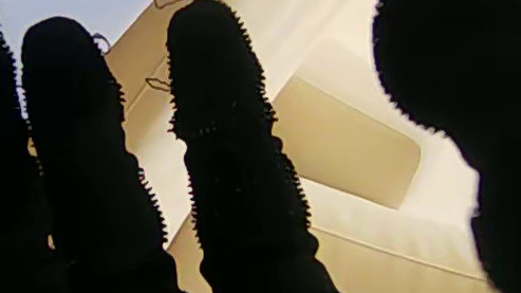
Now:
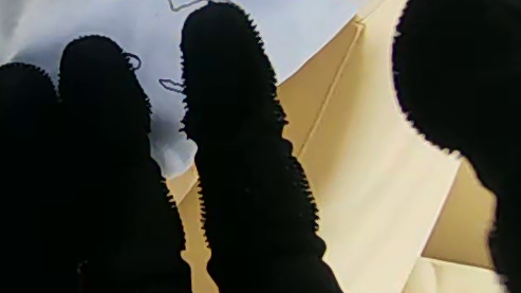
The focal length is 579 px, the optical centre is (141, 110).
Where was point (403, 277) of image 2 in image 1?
hidden
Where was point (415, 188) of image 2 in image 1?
hidden
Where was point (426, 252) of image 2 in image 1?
hidden
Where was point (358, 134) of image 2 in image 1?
hidden
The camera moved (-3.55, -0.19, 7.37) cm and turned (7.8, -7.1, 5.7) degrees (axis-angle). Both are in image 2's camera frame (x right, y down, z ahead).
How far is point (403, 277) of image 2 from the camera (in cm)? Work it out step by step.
Match in image 1: hidden, so can't triangulate
Estimated depth ~ 32.8 cm
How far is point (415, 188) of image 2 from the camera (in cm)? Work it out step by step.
Match in image 1: hidden, so can't triangulate
Estimated depth ~ 36.3 cm
